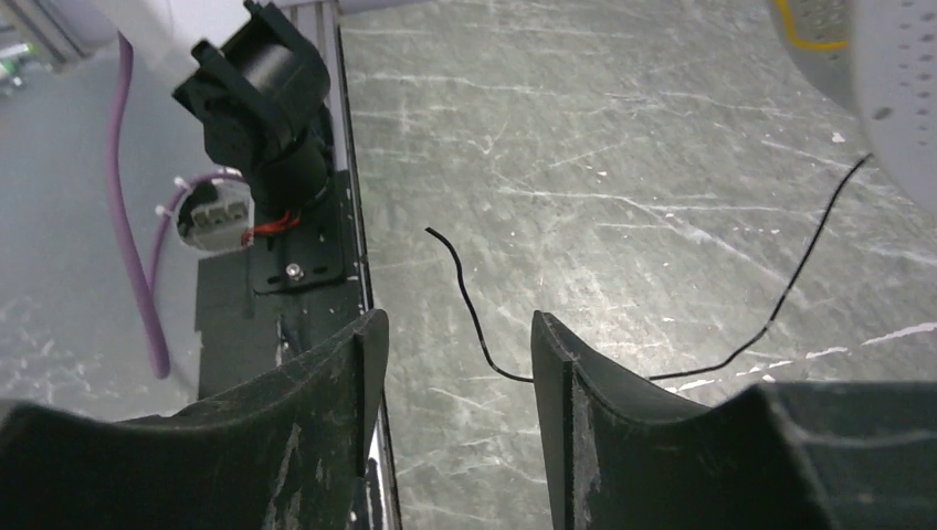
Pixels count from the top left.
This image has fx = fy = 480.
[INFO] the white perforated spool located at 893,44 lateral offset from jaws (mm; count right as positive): 93
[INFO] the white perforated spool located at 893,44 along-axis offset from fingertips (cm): 1.8
